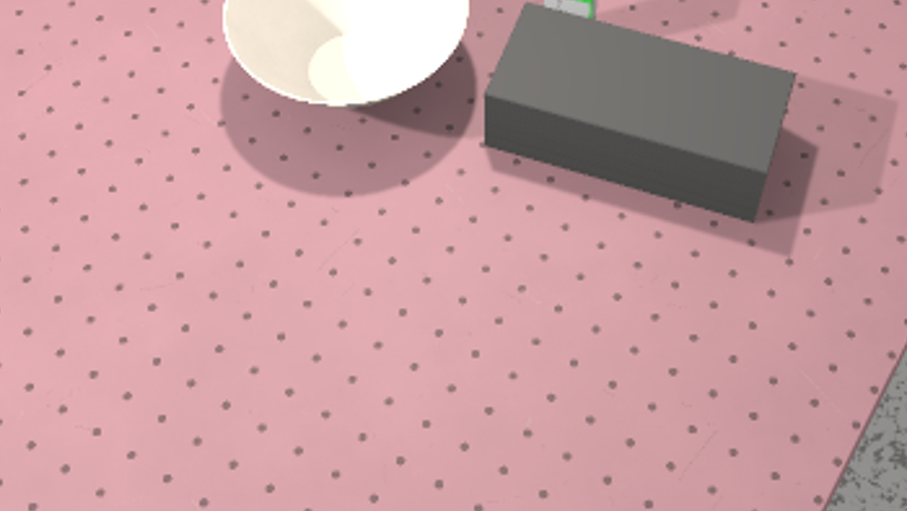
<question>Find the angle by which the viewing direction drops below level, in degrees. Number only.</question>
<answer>59</answer>
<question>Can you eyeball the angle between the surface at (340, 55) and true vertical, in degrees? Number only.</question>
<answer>90</answer>
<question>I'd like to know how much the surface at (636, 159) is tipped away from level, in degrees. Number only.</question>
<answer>90</answer>
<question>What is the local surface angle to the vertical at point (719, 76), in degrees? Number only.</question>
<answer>90</answer>
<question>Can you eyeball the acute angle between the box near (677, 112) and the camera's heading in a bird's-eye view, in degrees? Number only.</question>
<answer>67</answer>
